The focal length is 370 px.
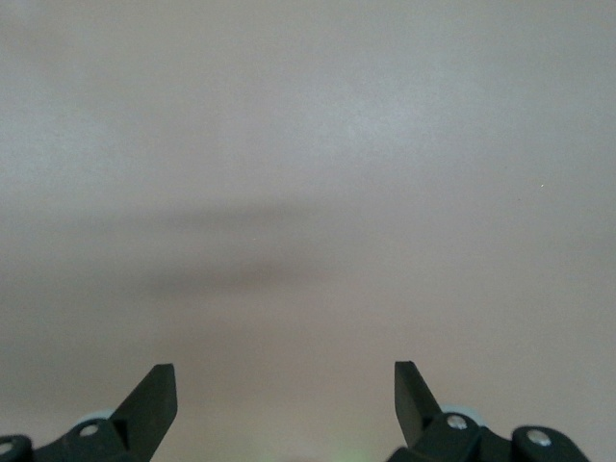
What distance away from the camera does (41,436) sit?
69.5 centimetres

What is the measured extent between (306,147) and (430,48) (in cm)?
23.6

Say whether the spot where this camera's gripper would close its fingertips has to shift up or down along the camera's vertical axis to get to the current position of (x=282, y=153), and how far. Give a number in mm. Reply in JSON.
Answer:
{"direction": "up", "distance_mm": 184}

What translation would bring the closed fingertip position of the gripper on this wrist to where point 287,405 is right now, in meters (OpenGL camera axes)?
(-0.031, -0.255, -0.510)

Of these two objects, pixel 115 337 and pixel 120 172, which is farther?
pixel 115 337

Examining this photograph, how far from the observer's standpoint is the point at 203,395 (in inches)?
26.47

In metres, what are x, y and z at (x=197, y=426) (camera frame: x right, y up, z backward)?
(-0.209, -0.361, -0.686)

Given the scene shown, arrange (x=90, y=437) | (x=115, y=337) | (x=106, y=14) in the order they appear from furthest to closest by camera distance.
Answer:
1. (x=115, y=337)
2. (x=106, y=14)
3. (x=90, y=437)

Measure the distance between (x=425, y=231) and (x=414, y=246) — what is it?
3.1 cm

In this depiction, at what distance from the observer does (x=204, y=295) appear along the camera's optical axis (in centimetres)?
63.4

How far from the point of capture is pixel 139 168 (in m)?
0.59

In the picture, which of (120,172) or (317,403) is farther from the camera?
(317,403)

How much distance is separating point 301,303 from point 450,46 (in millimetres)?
464

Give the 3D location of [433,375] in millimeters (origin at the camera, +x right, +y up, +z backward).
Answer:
(218, -254, -657)

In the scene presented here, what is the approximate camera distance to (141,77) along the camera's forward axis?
56.6 centimetres

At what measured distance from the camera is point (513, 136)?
1.884 ft

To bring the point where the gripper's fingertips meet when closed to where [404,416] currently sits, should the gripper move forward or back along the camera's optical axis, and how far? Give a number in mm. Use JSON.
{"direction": "back", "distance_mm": 32}

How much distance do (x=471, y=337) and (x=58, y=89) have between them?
0.79 m

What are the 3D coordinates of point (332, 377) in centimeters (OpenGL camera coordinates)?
(3.9, -25.8, -66.1)

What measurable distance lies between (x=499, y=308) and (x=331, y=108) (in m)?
0.43

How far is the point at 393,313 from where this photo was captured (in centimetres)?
63.5

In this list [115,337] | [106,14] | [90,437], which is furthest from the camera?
[115,337]

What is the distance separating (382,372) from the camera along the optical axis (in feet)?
2.16

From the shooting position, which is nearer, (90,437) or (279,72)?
(90,437)

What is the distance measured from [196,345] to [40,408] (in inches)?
12.84

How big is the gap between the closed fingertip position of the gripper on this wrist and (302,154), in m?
0.46

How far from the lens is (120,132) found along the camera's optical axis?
0.58m
